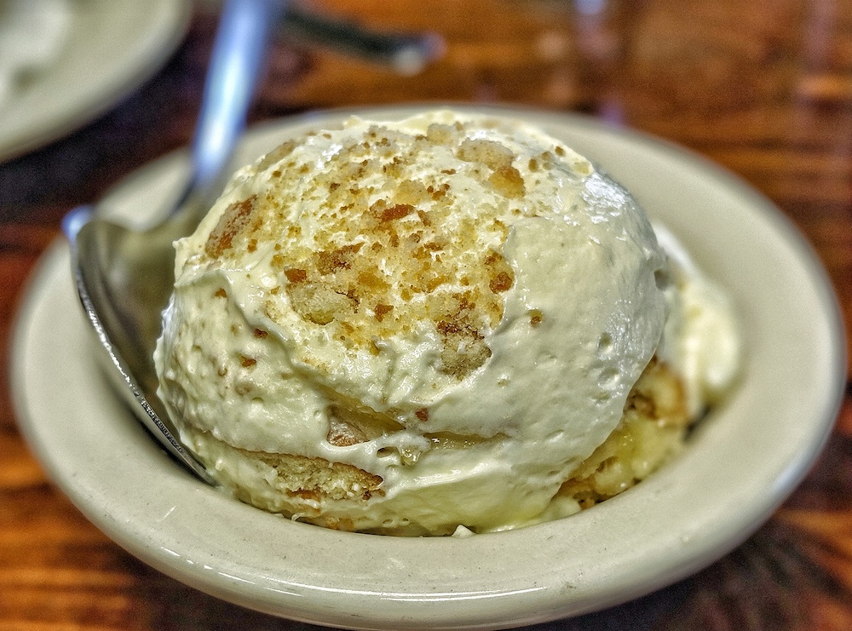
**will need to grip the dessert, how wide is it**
Something like 90 mm.

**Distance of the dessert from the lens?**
Depth: 194 mm.

